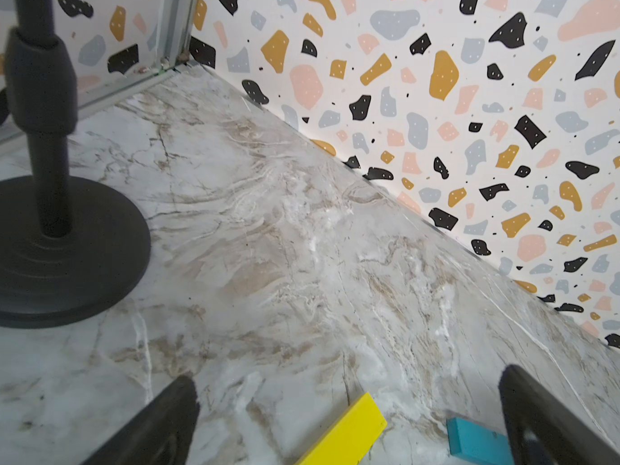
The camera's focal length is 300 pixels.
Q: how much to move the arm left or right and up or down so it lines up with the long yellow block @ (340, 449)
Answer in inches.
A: right 0.1 inches; down 6.4 inches
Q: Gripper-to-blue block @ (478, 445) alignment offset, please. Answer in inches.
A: right 5.4 inches; down 9.1 inches
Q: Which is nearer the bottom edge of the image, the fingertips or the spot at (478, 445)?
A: the spot at (478, 445)
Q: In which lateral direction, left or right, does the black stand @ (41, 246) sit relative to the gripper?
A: left
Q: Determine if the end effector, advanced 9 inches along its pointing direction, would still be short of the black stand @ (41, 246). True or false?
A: false
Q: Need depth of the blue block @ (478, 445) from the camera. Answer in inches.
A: roughly 11.7 inches
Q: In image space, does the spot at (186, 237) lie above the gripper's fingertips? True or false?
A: true
